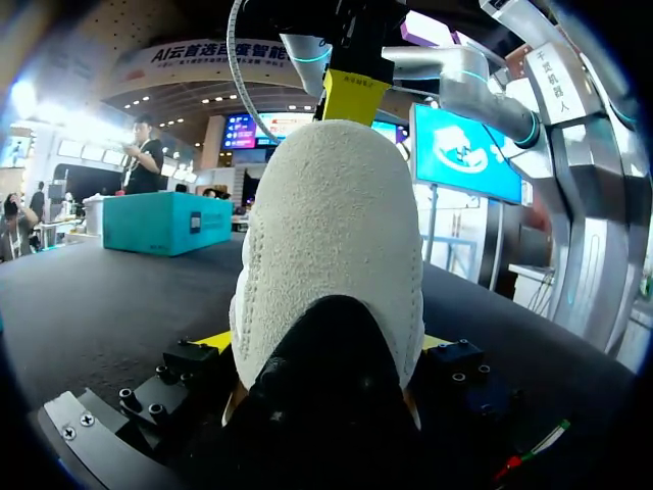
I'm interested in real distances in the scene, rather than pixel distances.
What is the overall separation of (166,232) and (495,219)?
2220 millimetres

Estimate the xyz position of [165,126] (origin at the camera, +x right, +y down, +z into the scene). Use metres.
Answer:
(-5.525, -4.291, 5.034)

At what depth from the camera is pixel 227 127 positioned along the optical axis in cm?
595.6

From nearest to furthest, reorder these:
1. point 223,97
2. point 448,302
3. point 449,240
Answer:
point 448,302 → point 449,240 → point 223,97

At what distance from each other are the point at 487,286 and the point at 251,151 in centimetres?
697.5

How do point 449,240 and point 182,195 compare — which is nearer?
point 182,195

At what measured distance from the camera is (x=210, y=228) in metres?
0.563

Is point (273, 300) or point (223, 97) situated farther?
point (223, 97)

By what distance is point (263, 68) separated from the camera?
5.242 metres

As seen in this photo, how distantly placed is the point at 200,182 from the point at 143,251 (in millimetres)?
6574

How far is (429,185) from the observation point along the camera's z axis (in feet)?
4.652

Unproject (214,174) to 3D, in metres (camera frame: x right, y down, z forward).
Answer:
(-3.322, -2.280, 5.633)

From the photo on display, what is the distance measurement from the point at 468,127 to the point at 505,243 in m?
1.066

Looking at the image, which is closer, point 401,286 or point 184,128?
point 401,286

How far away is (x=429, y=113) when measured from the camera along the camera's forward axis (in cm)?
129.8

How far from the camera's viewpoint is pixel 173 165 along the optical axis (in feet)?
17.815

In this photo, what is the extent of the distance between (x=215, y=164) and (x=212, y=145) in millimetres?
751

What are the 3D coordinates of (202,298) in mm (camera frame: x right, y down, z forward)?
(-142, 57, 218)

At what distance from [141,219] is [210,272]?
0.260 meters

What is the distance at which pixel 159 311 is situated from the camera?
0.164 meters

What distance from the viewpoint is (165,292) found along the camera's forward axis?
0.690ft

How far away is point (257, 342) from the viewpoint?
5.7 centimetres

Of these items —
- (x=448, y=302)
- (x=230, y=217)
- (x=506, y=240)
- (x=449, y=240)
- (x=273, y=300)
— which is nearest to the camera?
(x=273, y=300)
